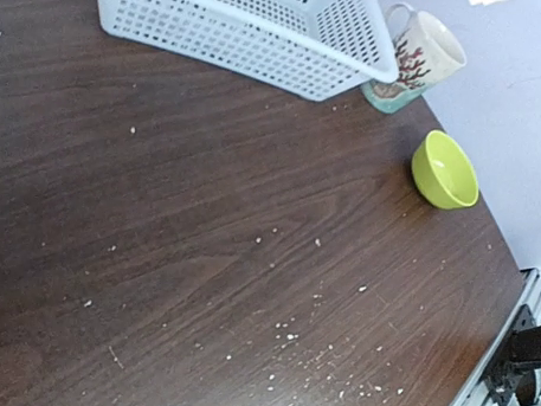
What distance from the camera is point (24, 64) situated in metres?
0.310

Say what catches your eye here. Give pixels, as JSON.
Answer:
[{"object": "perforated basket", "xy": [229, 0]}]

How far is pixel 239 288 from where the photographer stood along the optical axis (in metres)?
0.330

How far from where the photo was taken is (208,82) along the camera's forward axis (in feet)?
1.350

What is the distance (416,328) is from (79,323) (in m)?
0.346

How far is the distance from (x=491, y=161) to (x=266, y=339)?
0.556 metres

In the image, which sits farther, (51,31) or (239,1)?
(239,1)

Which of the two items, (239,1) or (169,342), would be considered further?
(239,1)

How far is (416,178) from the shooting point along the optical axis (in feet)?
1.662

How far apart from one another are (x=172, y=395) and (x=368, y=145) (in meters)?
0.382

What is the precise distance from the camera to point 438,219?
20.48 inches

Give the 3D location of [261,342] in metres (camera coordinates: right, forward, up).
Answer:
(-0.008, 0.318, -0.116)

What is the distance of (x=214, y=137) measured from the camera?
0.384 m

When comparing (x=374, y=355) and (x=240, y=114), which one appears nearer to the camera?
(x=374, y=355)

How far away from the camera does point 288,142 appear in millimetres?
432

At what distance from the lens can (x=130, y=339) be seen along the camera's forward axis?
0.876ft

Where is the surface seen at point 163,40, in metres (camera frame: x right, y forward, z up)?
(-0.109, 0.382, 0.170)

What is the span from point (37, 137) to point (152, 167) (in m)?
0.105
